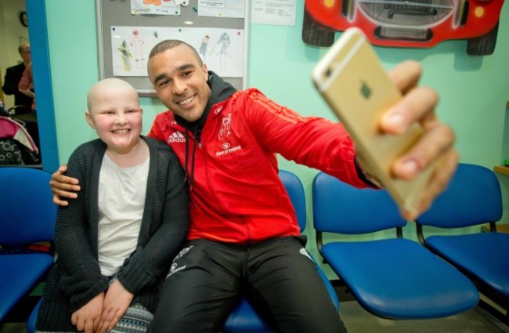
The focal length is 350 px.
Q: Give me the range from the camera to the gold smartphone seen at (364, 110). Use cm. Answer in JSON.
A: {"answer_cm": 24.8}
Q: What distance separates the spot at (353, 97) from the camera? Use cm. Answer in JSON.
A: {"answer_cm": 24.5}
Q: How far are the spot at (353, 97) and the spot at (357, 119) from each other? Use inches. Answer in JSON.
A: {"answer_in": 0.6}
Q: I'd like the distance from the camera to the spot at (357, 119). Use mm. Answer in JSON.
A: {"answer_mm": 245}
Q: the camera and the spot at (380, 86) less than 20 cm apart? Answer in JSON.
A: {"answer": false}
